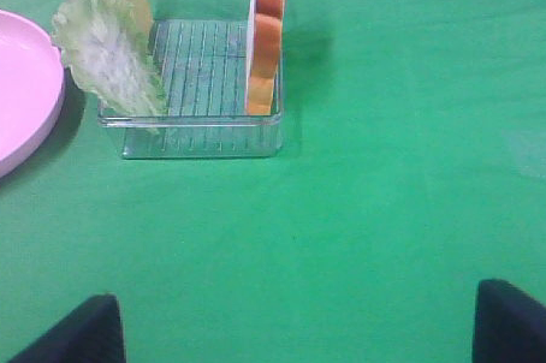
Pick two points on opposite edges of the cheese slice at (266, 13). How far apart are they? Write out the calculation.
Physical size ≈ 2.3 cm
Edges: (249, 12), (283, 15)
Apparent size = √((283 - 249)² + (15 - 12)²) = 34 px
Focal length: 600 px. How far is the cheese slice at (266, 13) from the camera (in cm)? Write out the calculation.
Depth = focal length · physical size / apparent size = 600 · 2.3 / 34 = 40.6 cm
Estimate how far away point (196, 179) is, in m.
0.443
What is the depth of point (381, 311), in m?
0.377
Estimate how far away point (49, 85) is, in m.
0.488
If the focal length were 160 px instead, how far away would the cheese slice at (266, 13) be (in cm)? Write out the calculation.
Depth = focal length · physical size / apparent size = 160 · 2.3 / 34 = 10.8 cm
